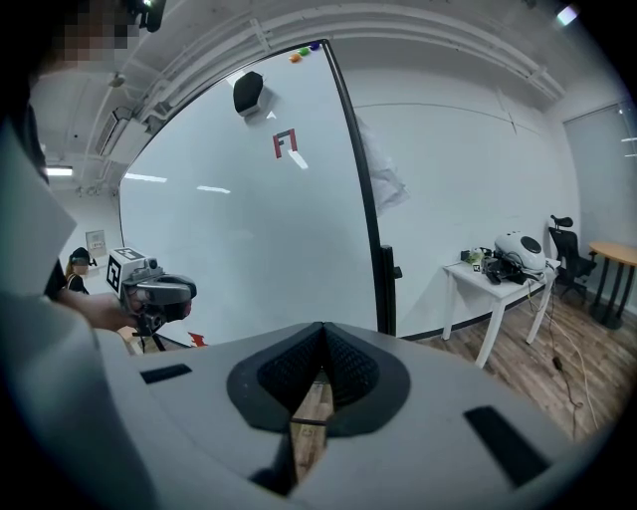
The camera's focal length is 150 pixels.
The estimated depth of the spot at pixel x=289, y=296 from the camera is 33 cm.
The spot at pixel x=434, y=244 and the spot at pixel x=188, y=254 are 154 cm apart.
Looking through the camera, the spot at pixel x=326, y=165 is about 27 cm away.
